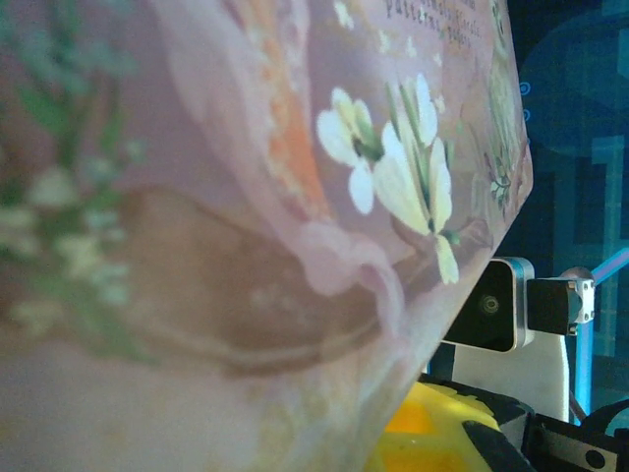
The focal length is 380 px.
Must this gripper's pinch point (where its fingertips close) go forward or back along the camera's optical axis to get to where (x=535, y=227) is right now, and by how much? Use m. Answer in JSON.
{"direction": "forward", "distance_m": 0.453}

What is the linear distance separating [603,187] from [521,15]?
0.259 metres

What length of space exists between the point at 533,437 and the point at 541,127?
49.7 cm

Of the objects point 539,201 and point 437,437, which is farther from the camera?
point 539,201

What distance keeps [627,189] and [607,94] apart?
0.124 meters

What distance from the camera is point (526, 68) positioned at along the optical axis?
0.524 metres

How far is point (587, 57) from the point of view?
1.611 feet

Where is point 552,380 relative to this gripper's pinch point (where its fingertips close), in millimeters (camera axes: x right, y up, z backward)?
(102, -29, -71)

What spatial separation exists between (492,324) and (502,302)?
0.41 inches

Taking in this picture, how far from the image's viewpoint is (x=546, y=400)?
16.4cm

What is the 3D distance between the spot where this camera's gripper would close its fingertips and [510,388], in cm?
12.5

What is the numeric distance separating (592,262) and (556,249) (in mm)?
45

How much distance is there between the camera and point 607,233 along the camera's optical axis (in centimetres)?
50.6

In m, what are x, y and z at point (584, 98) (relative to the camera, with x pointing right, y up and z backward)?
(0.355, 0.180, -0.498)

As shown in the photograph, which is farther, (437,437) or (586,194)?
(586,194)

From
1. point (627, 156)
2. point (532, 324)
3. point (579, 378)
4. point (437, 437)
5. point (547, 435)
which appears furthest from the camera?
point (579, 378)

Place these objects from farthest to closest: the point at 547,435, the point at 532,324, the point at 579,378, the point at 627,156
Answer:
the point at 579,378, the point at 627,156, the point at 532,324, the point at 547,435

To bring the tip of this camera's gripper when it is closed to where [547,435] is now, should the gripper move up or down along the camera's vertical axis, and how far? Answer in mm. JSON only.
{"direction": "down", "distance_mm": 42}

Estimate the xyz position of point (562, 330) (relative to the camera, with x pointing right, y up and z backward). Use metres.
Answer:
(0.104, -0.040, -0.158)

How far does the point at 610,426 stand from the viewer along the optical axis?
7.34 inches

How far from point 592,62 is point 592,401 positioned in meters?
0.462

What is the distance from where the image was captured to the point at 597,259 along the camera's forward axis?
20.31 inches

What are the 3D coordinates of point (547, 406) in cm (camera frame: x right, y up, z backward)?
(10.1, -7.4, -16.4)

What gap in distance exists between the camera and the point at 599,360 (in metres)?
0.528

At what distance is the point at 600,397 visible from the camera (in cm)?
53.0

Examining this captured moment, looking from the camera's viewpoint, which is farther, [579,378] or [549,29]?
[579,378]

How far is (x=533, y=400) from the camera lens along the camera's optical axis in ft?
0.550
